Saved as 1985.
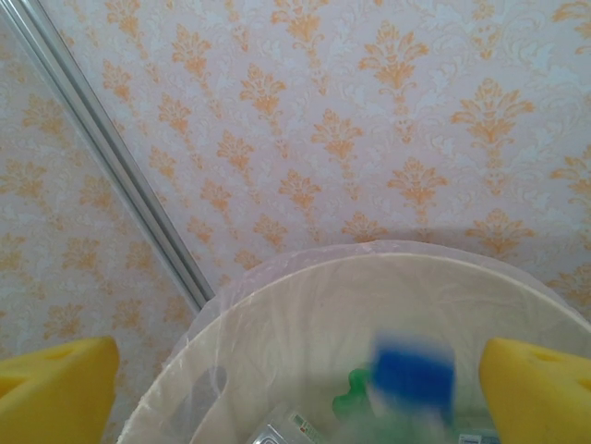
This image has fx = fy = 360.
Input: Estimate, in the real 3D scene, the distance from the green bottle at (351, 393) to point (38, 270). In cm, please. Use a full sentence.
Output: Going straight from the green bottle at (351, 393) to point (38, 270) covers 43.1 centimeters.
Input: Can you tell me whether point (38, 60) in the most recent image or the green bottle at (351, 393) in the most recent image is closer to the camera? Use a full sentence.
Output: Looking at point (38, 60) in the most recent image and the green bottle at (351, 393) in the most recent image, the camera sits closer to the green bottle at (351, 393) in the most recent image.
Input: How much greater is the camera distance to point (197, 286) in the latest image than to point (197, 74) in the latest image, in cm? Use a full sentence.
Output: Seen from the camera, point (197, 286) in the latest image lies further off than point (197, 74) in the latest image by about 26.0 centimeters.
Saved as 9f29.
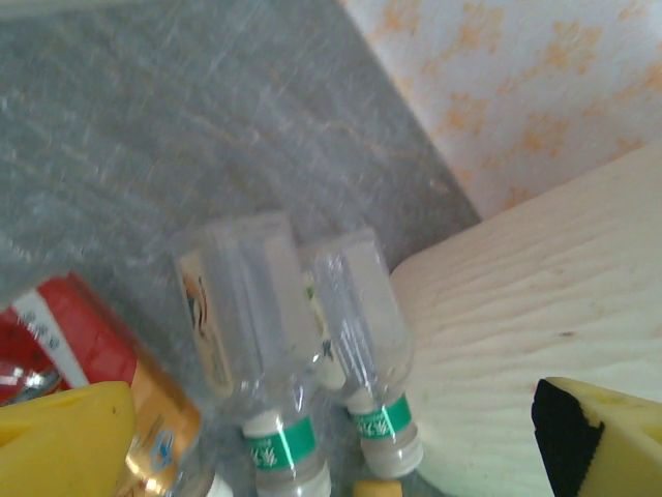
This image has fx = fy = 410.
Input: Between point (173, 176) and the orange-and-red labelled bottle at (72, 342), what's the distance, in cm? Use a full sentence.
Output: The straight-line distance between point (173, 176) and the orange-and-red labelled bottle at (72, 342) is 14.0 centimeters.
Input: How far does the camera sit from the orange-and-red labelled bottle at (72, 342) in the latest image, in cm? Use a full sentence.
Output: The depth of the orange-and-red labelled bottle at (72, 342) in the latest image is 15.0 centimeters.
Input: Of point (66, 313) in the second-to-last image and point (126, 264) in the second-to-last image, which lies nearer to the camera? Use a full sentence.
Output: Point (66, 313) in the second-to-last image and point (126, 264) in the second-to-last image differ in depth, and the closer of them is point (66, 313) in the second-to-last image.
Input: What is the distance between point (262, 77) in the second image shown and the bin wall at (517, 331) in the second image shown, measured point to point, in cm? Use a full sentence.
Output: The bin wall at (517, 331) in the second image shown lies at a distance from point (262, 77) in the second image shown of about 27.9 centimeters.
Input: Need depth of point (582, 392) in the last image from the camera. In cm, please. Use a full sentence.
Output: Point (582, 392) in the last image has a depth from the camera of 8.0 centimeters.
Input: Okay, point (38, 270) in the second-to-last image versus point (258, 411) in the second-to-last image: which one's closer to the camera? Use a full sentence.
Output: In the comparison between point (38, 270) in the second-to-last image and point (258, 411) in the second-to-last image, the closer to the camera is point (258, 411) in the second-to-last image.
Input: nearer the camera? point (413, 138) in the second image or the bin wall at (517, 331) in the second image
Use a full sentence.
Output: The nearer to the camera, of point (413, 138) in the second image and the bin wall at (517, 331) in the second image, is the bin wall at (517, 331) in the second image.
